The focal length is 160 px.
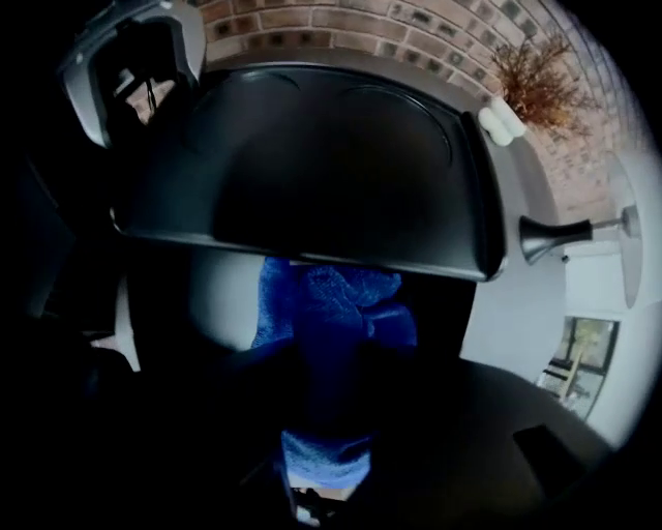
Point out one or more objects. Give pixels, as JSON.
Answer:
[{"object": "cloth", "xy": [331, 310]}, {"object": "plant", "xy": [533, 74]}]

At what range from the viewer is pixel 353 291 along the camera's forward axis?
0.099 m
